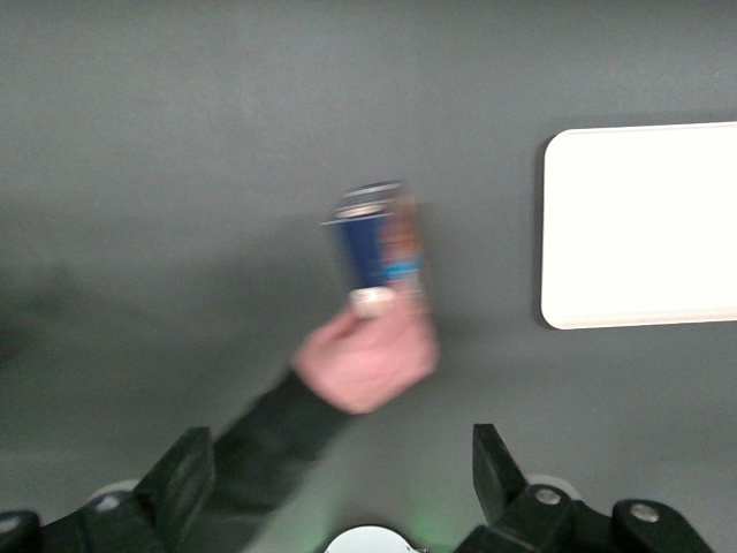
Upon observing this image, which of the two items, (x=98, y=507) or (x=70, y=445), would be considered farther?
(x=70, y=445)

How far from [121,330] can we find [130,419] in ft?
0.425

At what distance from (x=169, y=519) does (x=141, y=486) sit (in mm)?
12

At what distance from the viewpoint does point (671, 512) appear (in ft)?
0.308

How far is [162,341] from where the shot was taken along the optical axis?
547 millimetres

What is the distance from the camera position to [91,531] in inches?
3.51

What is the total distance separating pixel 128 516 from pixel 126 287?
49.2 centimetres

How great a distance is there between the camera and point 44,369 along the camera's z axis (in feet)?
1.856

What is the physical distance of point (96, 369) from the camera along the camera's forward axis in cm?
56.4

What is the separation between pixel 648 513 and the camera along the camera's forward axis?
0.303ft

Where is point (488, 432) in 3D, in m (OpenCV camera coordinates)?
(0.037, 0.047, 0.141)

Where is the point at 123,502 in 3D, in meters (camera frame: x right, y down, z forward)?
(-0.057, 0.050, 0.102)

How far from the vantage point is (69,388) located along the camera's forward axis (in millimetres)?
574

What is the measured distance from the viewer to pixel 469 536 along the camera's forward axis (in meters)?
0.086

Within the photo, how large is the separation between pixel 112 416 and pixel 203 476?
54.3cm

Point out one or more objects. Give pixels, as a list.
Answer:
- large pale pink tray (644, 225)
